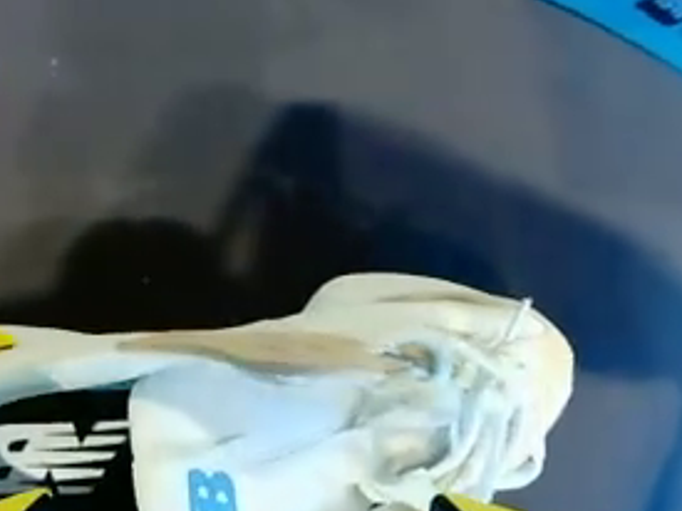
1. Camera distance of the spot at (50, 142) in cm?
18.7
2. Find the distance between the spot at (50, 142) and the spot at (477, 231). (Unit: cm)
21.4
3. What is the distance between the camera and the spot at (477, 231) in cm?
27.8
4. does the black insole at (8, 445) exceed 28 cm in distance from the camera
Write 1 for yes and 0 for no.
0
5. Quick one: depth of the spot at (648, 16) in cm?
33.0
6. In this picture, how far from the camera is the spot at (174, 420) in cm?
11.7
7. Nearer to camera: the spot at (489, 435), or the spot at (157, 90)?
spot at (489, 435)
